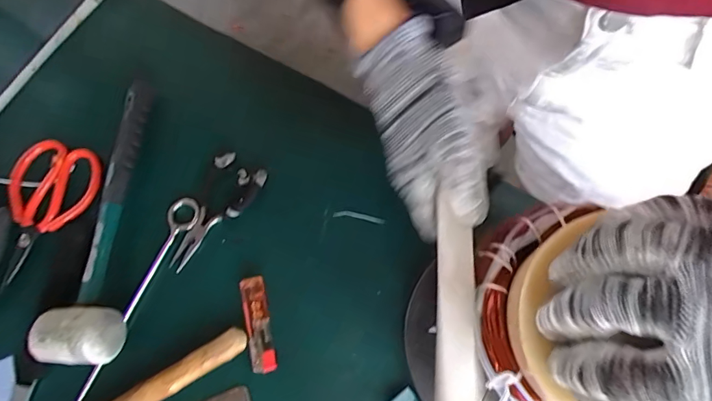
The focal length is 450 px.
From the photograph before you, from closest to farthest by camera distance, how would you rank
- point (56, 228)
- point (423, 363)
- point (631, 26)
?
point (631, 26) < point (423, 363) < point (56, 228)

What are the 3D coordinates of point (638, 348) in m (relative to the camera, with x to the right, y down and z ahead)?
(0.104, 0.055, 0.165)

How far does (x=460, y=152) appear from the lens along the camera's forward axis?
25.1 cm

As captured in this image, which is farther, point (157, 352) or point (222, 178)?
point (222, 178)

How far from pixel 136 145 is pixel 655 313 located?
1.541ft

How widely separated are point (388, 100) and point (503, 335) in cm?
15.1

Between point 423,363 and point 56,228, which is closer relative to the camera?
point 423,363

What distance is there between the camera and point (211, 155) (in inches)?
19.02

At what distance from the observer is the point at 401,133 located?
0.270 metres

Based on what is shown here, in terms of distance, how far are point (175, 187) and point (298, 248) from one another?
144 millimetres

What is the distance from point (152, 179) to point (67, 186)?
93 mm

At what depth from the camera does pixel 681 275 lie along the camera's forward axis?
158 mm

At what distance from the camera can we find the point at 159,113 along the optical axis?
497 mm

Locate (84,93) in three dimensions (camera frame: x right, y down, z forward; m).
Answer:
(-0.344, -0.135, 0.564)

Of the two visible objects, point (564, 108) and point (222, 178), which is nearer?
point (564, 108)

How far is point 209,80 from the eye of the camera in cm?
53.1

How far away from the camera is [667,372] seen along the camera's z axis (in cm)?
15.3

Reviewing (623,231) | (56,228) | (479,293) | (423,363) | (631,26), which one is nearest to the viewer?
(623,231)

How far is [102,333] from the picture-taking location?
15.10 inches

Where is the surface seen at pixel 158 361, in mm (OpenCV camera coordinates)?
(-183, 150, 414)

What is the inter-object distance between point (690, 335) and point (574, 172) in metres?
0.375

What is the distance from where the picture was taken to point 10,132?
50.0 cm

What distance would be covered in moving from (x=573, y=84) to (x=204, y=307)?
0.392 metres
